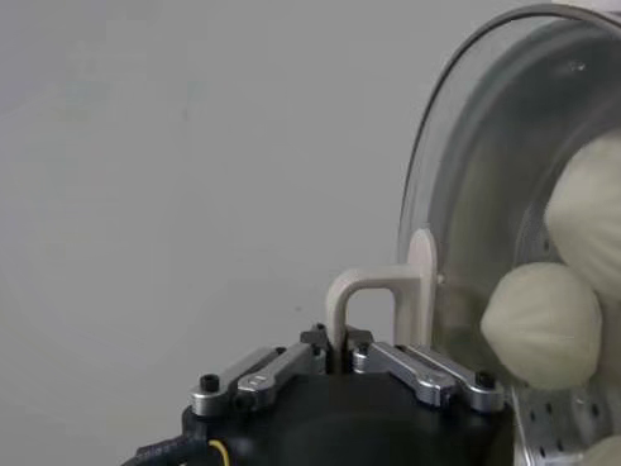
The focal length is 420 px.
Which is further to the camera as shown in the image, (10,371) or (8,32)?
(10,371)

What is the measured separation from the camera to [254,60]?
0.47 metres

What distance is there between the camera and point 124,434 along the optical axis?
511 mm

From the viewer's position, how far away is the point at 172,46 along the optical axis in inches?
18.36

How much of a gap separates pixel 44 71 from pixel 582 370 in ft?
1.87

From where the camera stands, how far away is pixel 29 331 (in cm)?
49.5

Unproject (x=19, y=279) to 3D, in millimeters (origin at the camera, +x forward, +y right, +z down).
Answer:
(489, -345, 55)

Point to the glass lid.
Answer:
(461, 190)

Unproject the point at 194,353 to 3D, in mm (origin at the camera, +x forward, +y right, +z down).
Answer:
(503, -141, 147)

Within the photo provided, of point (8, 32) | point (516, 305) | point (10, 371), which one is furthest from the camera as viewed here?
point (10, 371)

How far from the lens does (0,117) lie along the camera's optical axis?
0.47 meters

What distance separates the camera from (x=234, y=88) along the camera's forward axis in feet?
1.55

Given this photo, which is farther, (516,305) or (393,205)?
(393,205)

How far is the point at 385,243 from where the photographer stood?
0.49 meters

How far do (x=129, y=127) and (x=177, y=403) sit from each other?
0.33 metres

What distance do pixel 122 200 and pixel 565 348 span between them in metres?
0.45

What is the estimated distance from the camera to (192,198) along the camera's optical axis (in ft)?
1.59

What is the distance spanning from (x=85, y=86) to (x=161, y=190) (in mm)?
143
